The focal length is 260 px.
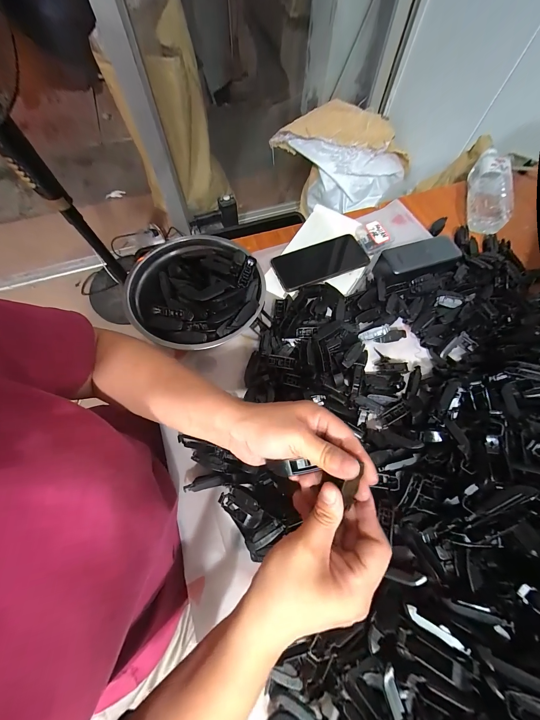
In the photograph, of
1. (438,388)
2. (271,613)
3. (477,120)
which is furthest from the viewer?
(477,120)

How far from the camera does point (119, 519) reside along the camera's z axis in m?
0.205

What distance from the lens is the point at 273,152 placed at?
97.1cm

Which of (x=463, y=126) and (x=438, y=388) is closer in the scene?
(x=438, y=388)

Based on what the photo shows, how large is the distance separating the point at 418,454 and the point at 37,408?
38.8 centimetres

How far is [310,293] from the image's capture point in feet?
1.415

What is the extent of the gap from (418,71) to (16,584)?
1.443 meters

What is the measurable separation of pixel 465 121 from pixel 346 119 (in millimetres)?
486

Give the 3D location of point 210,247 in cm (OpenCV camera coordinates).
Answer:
(-9.9, -18.5, 42.8)

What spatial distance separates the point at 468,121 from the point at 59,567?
1.548 m

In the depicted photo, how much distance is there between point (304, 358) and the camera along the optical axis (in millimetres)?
358

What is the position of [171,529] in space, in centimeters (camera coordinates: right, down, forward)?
(-11.0, 18.8, 28.8)

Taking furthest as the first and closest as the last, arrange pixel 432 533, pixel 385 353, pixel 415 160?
pixel 415 160, pixel 385 353, pixel 432 533

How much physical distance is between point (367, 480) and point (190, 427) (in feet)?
0.529

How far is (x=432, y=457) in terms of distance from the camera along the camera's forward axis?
1.053 feet

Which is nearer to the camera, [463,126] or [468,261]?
[468,261]

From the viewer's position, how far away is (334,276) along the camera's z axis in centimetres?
45.8

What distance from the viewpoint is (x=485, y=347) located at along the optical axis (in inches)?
15.65

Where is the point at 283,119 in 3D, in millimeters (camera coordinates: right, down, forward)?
(59, -1084, 1165)

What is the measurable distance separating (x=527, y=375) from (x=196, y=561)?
1.541ft

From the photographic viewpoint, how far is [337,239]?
0.490m

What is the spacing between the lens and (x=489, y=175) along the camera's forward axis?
49.9cm

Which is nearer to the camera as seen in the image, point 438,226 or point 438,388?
point 438,388
